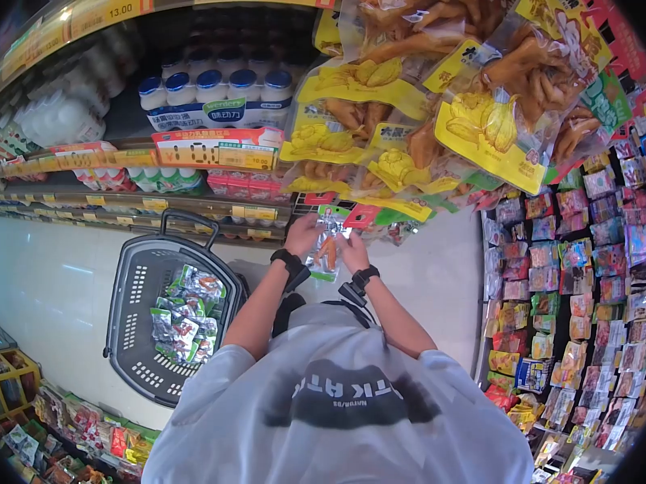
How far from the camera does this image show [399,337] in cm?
40.8

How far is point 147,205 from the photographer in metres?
0.562

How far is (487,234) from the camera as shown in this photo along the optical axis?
1.559 m

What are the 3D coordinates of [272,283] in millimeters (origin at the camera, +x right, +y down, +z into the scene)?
(-91, 75, 433)

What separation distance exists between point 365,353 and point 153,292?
0.762m

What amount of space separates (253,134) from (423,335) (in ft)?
1.422

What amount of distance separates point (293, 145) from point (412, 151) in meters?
0.132

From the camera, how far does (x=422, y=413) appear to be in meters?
0.210

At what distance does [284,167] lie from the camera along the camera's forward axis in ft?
1.146

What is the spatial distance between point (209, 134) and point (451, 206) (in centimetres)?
46.1

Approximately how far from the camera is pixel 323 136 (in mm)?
258

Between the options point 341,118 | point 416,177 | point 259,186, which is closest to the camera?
point 341,118

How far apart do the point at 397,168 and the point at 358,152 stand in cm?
6.0

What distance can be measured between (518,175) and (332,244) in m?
0.453

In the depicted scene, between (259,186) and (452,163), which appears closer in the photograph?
(452,163)

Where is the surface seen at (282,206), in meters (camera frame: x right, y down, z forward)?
(-0.104, -0.092, 0.626)

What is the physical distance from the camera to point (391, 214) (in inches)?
21.56

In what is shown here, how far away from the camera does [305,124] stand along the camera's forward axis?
23.9 centimetres

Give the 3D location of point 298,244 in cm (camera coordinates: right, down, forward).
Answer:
(-5.0, 0.5, 49.9)

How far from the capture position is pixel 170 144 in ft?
0.952

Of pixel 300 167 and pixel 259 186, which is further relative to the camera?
pixel 259 186

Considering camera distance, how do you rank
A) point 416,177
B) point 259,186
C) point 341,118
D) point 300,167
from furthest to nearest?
point 259,186 > point 300,167 > point 416,177 > point 341,118
